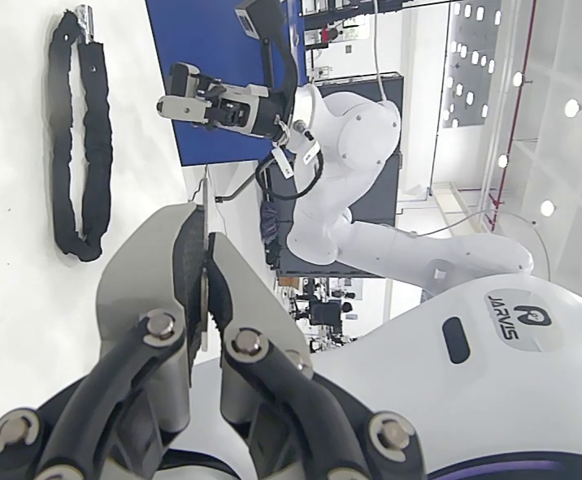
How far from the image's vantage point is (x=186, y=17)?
799 mm

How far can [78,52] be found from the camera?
15.89 inches

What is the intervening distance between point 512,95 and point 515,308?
7.286 meters

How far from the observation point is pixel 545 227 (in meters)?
6.575

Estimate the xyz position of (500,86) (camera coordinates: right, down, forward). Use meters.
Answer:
(3.181, -2.358, 6.577)

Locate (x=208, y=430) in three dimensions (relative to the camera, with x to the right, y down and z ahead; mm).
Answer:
(-116, 275, 545)

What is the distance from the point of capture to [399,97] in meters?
3.740

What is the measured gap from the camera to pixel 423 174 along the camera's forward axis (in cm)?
714.4

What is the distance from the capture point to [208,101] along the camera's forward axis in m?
0.408

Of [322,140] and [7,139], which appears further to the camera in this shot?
[322,140]

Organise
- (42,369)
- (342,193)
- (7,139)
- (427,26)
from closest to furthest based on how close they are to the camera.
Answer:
(7,139), (42,369), (342,193), (427,26)

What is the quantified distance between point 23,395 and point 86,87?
1.118ft

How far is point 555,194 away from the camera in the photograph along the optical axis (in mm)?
6270

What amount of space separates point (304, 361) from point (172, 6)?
0.911 m

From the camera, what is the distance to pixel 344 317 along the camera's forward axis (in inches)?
201.63

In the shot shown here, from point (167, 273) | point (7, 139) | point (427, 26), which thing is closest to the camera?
point (167, 273)

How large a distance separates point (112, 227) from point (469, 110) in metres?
7.235

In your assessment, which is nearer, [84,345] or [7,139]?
[7,139]

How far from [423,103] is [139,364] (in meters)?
7.281

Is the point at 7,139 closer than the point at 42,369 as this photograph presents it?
Yes

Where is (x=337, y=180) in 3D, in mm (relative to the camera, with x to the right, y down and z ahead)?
(56, -73, 501)

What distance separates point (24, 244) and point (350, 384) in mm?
419

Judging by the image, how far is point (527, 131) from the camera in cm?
672.6
